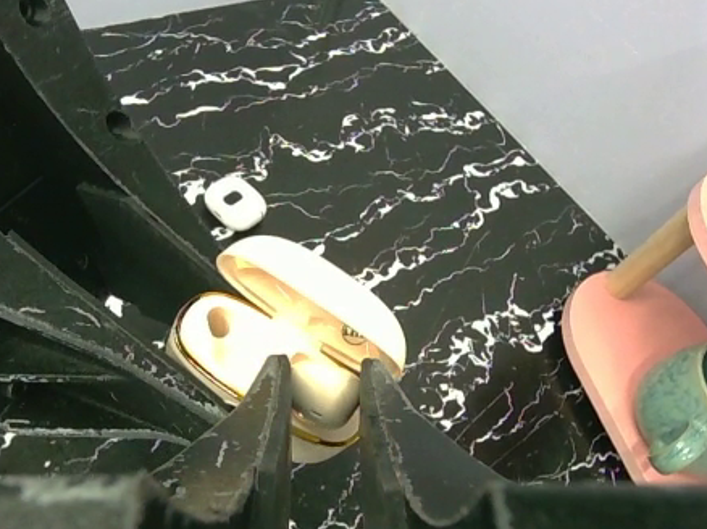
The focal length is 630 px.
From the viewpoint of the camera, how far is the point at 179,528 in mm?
41

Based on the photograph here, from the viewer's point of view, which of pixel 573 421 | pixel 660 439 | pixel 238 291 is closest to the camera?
pixel 238 291

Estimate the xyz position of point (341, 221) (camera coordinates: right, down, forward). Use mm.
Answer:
(-12, -41, 623)

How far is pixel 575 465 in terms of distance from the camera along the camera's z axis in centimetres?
54.9

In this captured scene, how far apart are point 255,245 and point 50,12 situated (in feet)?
0.244

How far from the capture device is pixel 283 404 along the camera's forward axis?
0.373 ft

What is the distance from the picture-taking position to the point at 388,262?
2.013 feet

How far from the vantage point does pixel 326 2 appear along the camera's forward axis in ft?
2.736

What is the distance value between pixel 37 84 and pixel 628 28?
63.3cm

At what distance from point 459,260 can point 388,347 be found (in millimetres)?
502

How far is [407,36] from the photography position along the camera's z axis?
84.8 cm

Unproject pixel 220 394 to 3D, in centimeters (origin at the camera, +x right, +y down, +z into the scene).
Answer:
(-3.2, 3.1, 14.9)

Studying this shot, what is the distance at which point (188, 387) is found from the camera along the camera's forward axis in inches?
5.79

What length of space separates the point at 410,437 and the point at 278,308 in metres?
0.071

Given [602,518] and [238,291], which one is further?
[238,291]

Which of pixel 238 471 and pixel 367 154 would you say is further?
pixel 367 154

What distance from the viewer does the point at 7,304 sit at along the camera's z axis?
0.133 metres

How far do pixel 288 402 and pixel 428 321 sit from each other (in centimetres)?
48.4

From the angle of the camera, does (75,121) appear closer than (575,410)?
Yes

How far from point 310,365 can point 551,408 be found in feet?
1.566

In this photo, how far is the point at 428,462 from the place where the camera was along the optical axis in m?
0.084

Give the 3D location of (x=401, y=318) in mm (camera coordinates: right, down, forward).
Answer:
(43, 50, 580)

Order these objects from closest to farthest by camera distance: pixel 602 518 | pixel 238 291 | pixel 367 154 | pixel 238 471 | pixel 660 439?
pixel 602 518, pixel 238 471, pixel 238 291, pixel 660 439, pixel 367 154
